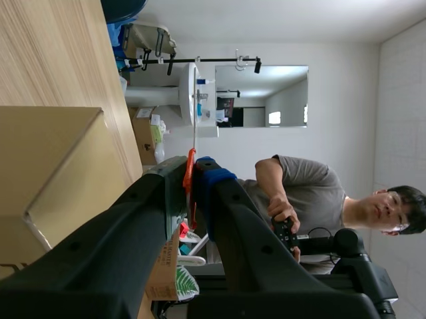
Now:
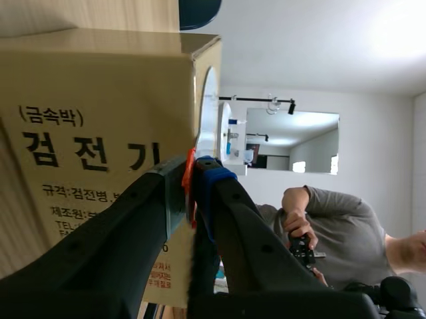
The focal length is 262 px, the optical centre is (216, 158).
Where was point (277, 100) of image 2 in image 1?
[242, 59]
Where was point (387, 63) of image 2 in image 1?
[352, 11]
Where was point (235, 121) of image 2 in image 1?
[203, 81]
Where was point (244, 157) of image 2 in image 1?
[216, 117]
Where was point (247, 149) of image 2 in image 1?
[218, 108]
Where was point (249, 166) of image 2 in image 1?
[221, 126]
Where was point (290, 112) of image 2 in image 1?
[256, 71]
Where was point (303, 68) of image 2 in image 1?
[269, 20]
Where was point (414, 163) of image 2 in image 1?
[378, 110]
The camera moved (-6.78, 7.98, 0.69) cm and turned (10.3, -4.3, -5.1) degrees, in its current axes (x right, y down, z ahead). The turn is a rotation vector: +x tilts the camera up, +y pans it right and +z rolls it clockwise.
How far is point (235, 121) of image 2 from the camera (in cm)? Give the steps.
Match in image 1: (203, 81)
Lens distortion: small
Without the rotation = (203, 81) rotated by (-10.3, 4.3, 5.1) degrees = (227, 130)
Disparity in y = 130 - 121 = 9 px, too small to triangulate
Estimated depth ≈ 248.8 cm
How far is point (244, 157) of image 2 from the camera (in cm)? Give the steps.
Match in image 1: (216, 117)
Lens distortion: small
Without the rotation = (216, 117) rotated by (-10.3, 4.3, 5.1) degrees = (237, 165)
Disparity in y = 165 - 157 = 8 px, too small to triangulate
Estimated depth ≈ 252.4 cm
